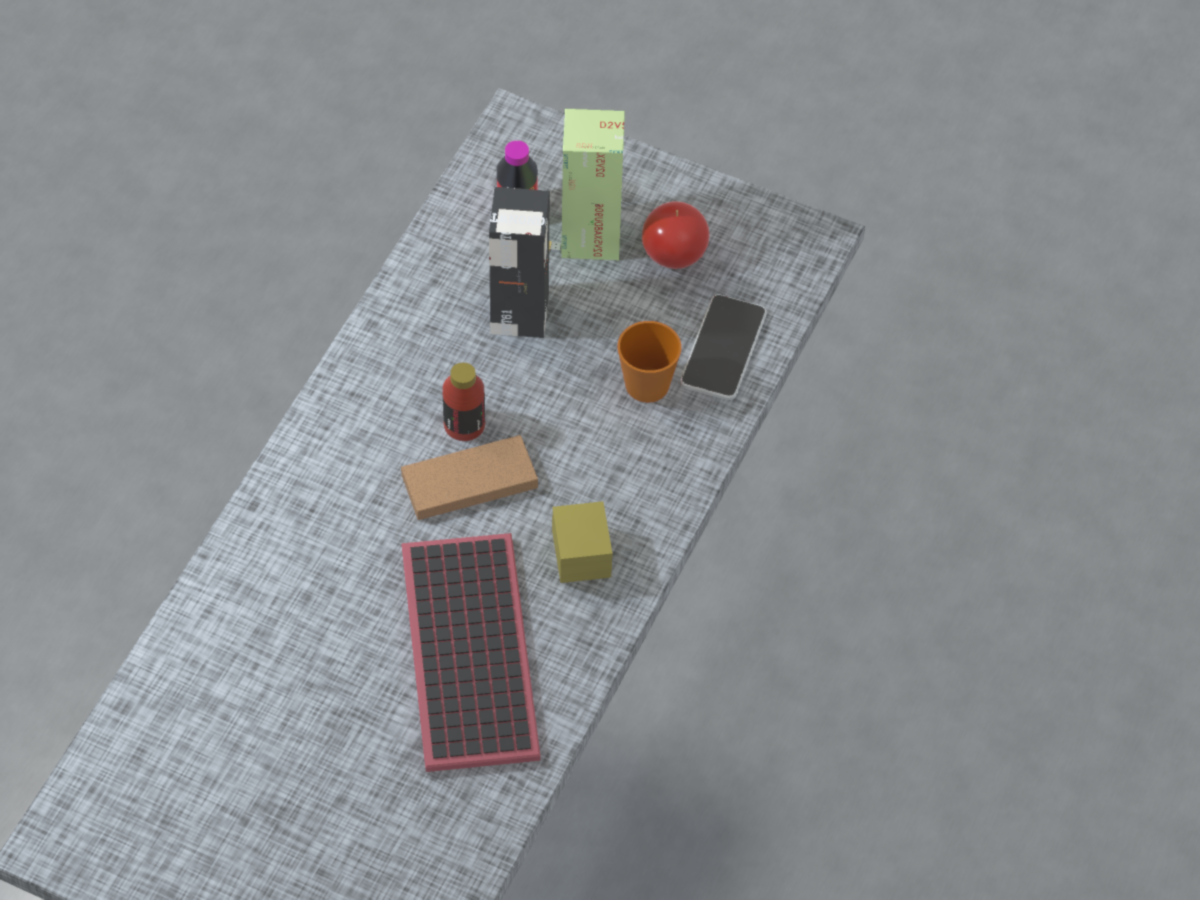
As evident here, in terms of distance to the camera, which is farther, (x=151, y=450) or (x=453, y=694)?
(x=151, y=450)

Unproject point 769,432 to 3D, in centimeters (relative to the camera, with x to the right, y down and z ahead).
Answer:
(25.7, -2.7, 482.9)

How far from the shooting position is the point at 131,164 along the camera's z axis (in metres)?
5.100

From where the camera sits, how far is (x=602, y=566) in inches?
146.05

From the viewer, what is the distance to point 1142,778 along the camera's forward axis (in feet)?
14.781

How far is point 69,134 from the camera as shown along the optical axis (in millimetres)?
5133

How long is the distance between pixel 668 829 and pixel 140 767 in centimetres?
107.5

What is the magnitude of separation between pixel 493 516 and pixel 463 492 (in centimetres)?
4.6

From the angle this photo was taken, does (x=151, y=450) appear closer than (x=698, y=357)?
No

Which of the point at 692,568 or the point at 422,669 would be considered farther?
the point at 692,568

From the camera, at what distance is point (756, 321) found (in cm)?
393.8

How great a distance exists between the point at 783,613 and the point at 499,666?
1.076 m

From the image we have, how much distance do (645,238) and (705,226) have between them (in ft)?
0.249

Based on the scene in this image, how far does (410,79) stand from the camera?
521.2 centimetres

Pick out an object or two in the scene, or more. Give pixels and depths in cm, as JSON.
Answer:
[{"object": "phone", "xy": [723, 347], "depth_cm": 391.4}, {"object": "cup", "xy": [648, 359], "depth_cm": 389.1}]

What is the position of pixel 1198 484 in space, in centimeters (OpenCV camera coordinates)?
(90.1, 5.2, 479.0)

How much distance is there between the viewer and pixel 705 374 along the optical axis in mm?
3891

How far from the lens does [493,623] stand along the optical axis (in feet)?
12.055
